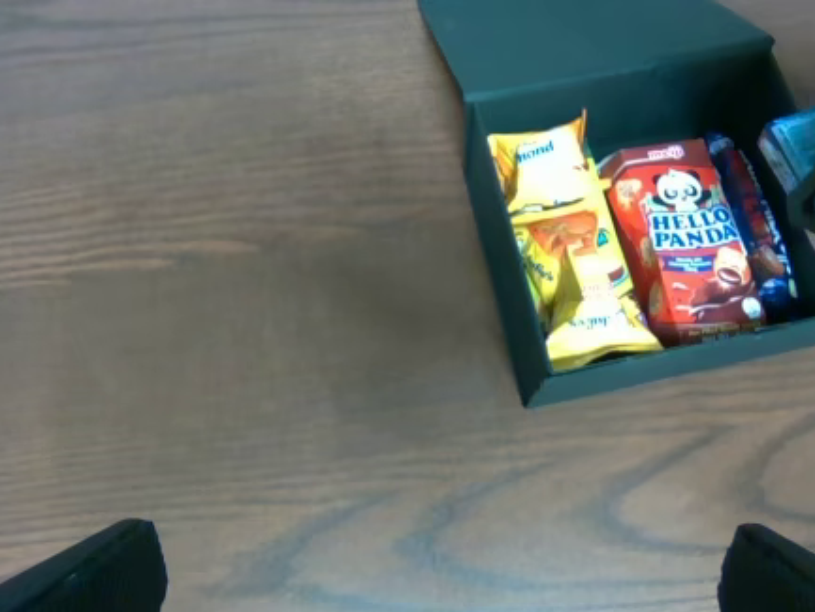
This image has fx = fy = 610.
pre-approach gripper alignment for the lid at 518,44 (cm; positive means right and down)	[5.4, -7.0]
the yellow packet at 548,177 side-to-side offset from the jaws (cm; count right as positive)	6.8
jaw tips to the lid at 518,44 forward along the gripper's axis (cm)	38.4
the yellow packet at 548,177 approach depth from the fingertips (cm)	30.9
